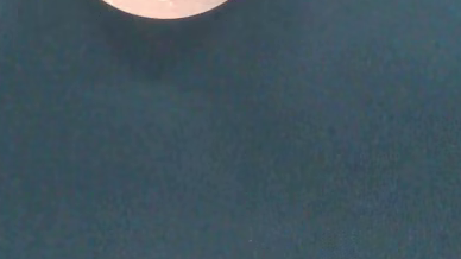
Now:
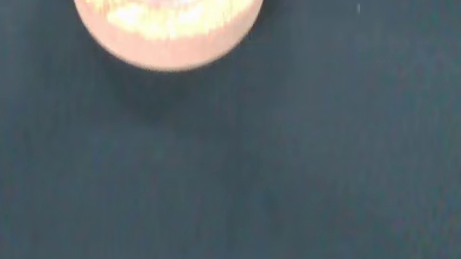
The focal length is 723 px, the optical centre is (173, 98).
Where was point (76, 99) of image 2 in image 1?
[69, 55]
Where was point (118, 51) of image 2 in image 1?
[112, 1]
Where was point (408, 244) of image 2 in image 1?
[432, 198]
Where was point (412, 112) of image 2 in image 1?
[435, 56]
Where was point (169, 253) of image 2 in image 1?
[177, 218]
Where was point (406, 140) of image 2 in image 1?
[429, 87]
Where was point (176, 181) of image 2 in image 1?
[182, 141]
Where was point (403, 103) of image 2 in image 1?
[424, 47]
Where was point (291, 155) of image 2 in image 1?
[305, 108]
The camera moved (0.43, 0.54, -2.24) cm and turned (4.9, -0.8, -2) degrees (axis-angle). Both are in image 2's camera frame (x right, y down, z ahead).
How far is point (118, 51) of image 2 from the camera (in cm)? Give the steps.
Same point in image 1: (112, 1)
Lens distortion: small
With the camera's turn undone = (112, 1) rotated by (-4.9, 0.8, 2) degrees = (125, 62)
Parallax in y = 62 - 51 = 11 px
Pixels from centre = 62 - 98 = -36 px
Depth = (focal length × move down - pixels from centre × move ahead) / parallax = (723 × 0.54 - (-36) × (-2.24)) / 11 = (390.42 - 80.64) / 11 = 309.78 / 11 = 28.2 cm
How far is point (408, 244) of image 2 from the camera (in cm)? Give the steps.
Same point in image 1: (432, 198)
Lens distortion: small
With the camera's turn undone = (432, 198) rotated by (-4.9, 0.8, 2) degrees = (443, 272)
Parallax in x = 443 - 408 = 35 px
Pixels from centre = 443 - 173 = 270 px
Depth = (focal length × move right - pixels from centre × move ahead) / parallax = (723 × 0.43 - 270 × (-2.24)) / 35 = (310.89 - (-604.8)) / 35 = 915.69 / 35 = 26.2 cm
